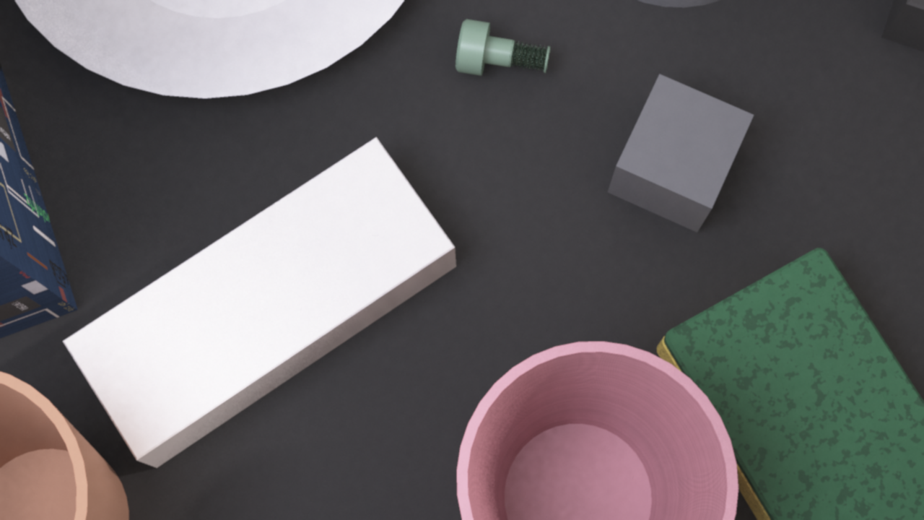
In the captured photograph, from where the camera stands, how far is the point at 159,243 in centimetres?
45.9

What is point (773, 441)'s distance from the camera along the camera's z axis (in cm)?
41.5

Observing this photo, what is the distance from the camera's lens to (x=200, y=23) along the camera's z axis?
0.473 meters

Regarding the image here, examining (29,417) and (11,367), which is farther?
(11,367)

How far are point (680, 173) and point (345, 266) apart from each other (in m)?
0.116

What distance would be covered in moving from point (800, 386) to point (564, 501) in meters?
0.086

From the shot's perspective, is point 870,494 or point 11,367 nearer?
point 870,494

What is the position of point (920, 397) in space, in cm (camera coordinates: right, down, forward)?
(14.8, 4.4, 41.8)

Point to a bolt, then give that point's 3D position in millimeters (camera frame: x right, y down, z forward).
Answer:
(494, 50), at (11, -74, 461)

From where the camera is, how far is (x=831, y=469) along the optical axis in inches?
16.24

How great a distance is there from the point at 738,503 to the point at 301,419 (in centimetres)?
15.0

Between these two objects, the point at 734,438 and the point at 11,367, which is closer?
the point at 734,438

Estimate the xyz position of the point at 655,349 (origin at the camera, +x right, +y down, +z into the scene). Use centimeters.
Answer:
(6.7, 3.1, 44.8)

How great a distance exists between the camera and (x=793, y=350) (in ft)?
1.385

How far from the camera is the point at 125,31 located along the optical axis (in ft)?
1.531

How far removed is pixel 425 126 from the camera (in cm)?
46.9

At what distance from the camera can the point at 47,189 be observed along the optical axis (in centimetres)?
46.4

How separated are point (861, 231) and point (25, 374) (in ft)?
0.971
